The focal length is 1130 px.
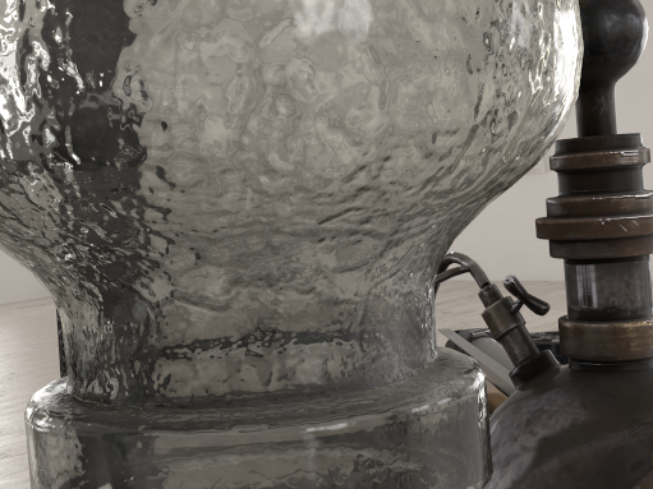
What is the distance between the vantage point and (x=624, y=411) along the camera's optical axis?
0.39 meters

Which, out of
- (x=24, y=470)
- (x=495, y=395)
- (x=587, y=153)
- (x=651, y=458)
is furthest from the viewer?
(x=24, y=470)

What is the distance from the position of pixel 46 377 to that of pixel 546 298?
13.7 feet

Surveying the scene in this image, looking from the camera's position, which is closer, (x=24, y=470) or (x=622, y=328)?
(x=622, y=328)

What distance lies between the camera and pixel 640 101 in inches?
386

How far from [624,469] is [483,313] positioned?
9cm

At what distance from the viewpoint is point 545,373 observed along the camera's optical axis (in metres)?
0.44

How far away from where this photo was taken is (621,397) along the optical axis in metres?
0.40

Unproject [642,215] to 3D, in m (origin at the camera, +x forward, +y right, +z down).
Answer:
(0.40, 0.11, -0.01)

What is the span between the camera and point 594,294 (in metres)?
0.41

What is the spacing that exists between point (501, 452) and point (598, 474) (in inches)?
1.5

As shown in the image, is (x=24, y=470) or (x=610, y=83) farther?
(x=24, y=470)

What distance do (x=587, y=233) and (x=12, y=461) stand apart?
479 centimetres

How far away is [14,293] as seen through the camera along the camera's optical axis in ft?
41.1

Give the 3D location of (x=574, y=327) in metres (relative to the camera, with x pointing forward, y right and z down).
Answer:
(0.42, 0.09, 0.03)

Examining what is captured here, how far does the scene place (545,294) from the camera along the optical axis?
9.53 m

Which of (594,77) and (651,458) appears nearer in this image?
(651,458)

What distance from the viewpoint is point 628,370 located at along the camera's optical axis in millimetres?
413

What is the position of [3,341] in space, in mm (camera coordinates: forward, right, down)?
(9037, -2629, 791)

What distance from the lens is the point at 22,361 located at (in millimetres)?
7819

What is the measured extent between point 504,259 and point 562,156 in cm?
1055

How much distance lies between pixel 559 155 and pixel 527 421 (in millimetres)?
97

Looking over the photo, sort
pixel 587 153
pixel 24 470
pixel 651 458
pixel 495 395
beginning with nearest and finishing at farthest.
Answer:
pixel 651 458
pixel 587 153
pixel 495 395
pixel 24 470
